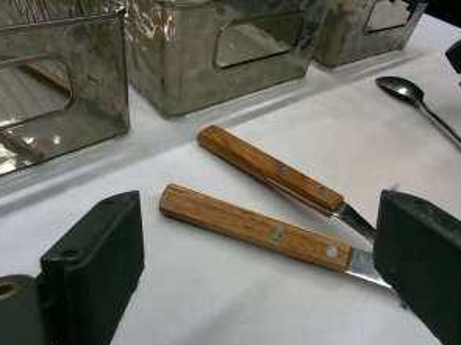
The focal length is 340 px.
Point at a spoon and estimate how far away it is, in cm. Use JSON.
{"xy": [397, 86], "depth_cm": 31.2}
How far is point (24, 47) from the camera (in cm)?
14.5
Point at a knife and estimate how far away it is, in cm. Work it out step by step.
Location: (188, 206)
Edge pixels: (273, 249), (282, 222)
Apparent span = sqrt((282 - 273)^2 + (249 - 222)^2) = 28 px
True span: about 1.4 cm
Distance = focal length * true span / apparent span = 340 * 1.4 / 28 = 17.0 cm
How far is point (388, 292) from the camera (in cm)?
16.6
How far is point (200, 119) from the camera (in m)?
0.243
